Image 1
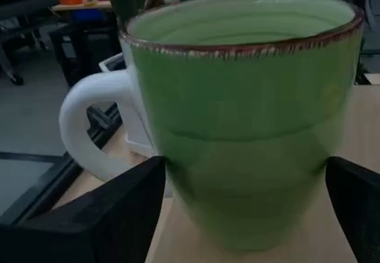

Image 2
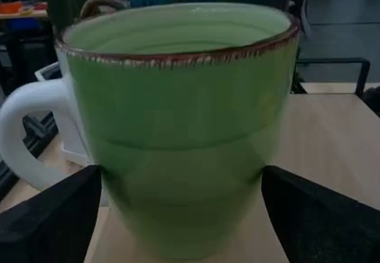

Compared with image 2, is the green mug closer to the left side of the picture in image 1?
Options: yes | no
no
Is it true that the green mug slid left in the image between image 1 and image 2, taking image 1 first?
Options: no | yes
yes
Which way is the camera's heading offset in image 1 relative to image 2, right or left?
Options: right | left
left
